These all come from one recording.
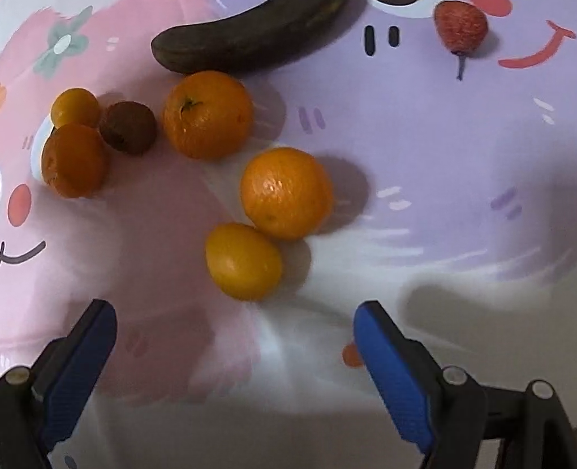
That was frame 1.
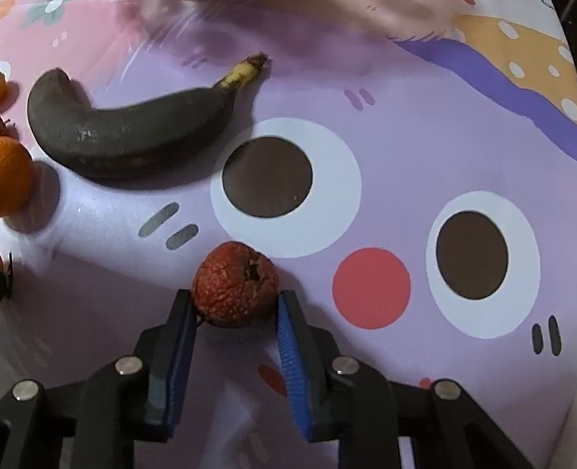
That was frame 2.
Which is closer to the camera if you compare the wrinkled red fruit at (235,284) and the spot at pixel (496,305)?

The wrinkled red fruit at (235,284)

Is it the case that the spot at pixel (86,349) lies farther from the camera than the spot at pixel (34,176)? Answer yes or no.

No

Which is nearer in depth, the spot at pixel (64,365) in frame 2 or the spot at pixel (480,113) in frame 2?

The spot at pixel (64,365) in frame 2

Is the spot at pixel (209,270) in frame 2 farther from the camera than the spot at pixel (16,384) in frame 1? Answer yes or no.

Yes

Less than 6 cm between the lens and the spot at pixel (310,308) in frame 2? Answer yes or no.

No

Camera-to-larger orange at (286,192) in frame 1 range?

Approx. 13.3 cm

